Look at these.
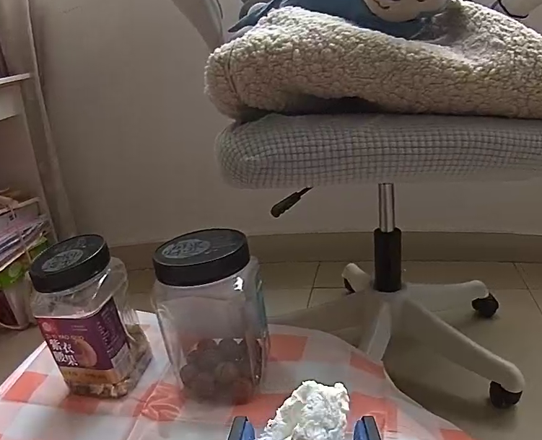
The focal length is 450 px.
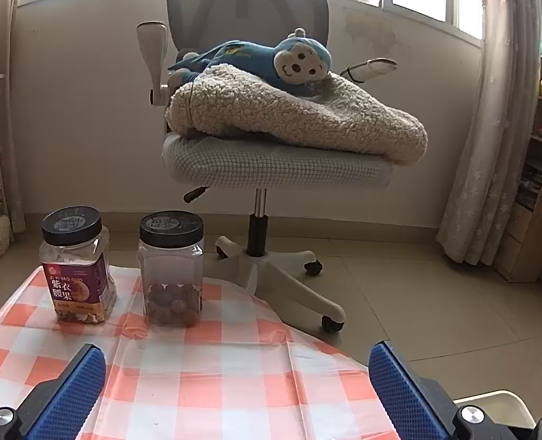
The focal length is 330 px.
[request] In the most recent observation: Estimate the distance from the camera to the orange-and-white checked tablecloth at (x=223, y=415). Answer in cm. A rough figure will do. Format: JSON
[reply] {"value_cm": 34}
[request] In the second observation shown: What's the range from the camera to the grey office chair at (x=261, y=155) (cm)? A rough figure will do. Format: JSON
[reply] {"value_cm": 55}
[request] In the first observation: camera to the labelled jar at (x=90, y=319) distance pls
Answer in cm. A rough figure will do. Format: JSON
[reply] {"value_cm": 42}
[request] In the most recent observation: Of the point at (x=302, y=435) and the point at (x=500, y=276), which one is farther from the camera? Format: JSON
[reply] {"value": "point at (x=500, y=276)"}
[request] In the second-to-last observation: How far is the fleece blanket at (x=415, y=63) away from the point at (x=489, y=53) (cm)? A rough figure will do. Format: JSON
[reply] {"value_cm": 10}
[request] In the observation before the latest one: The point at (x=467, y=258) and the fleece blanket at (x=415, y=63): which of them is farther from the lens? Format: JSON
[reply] {"value": "point at (x=467, y=258)"}
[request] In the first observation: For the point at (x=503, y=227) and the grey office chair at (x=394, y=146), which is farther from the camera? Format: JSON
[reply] {"value": "point at (x=503, y=227)"}
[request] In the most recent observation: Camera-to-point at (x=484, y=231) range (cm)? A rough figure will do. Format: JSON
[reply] {"value_cm": 126}
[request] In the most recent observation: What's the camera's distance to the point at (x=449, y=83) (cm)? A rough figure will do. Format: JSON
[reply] {"value_cm": 130}
